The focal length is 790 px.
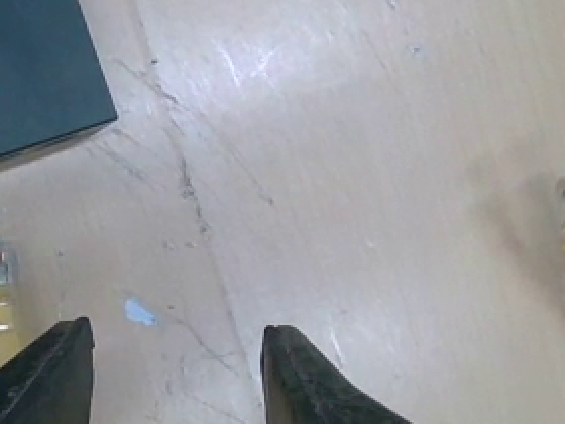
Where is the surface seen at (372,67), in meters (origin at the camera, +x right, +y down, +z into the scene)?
(0.025, -0.041, 0.232)

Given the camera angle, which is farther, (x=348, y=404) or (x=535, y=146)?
(x=535, y=146)

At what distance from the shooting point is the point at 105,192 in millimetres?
201

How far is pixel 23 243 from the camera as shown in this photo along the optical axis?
192 millimetres

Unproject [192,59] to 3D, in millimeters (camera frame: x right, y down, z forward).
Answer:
(-24, -40, 210)

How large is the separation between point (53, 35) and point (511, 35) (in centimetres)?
14.4

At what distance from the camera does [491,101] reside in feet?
0.81

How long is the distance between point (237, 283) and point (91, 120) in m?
0.06

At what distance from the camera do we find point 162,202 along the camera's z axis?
0.21 m

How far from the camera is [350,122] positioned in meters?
0.23

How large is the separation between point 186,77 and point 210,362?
76mm

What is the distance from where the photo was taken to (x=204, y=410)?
210mm

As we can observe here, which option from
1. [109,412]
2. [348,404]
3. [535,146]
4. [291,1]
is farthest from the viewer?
[535,146]

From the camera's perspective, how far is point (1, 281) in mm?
183

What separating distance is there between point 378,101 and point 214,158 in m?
0.05

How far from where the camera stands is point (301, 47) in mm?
223

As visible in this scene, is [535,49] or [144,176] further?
[535,49]

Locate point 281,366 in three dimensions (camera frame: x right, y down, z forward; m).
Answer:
(0.000, 0.023, 0.119)

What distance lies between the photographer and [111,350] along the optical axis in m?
0.20

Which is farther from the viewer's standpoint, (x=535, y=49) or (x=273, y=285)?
(x=535, y=49)

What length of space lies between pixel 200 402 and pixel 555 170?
0.437 ft

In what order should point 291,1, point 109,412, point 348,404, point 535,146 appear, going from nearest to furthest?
point 348,404 → point 109,412 → point 291,1 → point 535,146

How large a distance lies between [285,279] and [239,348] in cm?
2.3
